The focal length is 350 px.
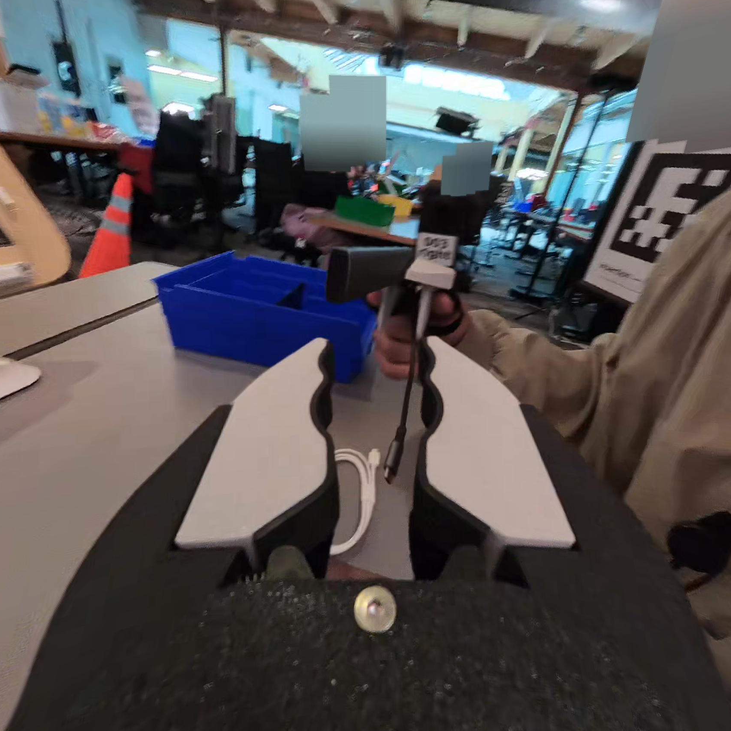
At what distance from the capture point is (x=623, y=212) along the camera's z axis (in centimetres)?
58.8

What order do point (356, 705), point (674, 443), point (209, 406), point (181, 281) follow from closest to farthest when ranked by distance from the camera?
point (356, 705), point (674, 443), point (209, 406), point (181, 281)

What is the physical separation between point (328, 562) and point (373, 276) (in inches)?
8.85

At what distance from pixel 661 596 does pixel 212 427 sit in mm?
93

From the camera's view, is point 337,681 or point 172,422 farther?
point 172,422

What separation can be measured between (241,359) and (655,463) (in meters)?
0.496

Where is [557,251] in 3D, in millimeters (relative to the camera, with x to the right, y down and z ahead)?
(2704, -1603, 4775)

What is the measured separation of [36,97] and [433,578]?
3156 millimetres

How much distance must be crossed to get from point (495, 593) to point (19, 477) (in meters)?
0.409

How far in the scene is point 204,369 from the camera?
48.8 centimetres

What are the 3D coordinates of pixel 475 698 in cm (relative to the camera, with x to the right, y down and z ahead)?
(1.3, 4.0, 4.0)

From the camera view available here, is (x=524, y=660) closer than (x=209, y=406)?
Yes

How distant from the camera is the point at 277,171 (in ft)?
7.278

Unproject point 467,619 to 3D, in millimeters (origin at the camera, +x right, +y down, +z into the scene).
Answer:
(14, 35, 47)

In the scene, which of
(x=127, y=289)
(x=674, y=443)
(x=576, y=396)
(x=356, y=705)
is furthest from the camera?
(x=127, y=289)

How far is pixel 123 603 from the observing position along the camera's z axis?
0.054 m

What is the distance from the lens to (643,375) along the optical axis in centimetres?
30.8

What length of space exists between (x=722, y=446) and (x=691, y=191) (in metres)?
0.447

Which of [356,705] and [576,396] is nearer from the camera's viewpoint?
[356,705]

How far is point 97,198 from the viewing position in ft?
13.883

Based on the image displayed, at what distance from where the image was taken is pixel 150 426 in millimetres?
379

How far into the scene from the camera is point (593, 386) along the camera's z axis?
35.8cm

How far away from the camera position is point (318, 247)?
7.465 ft
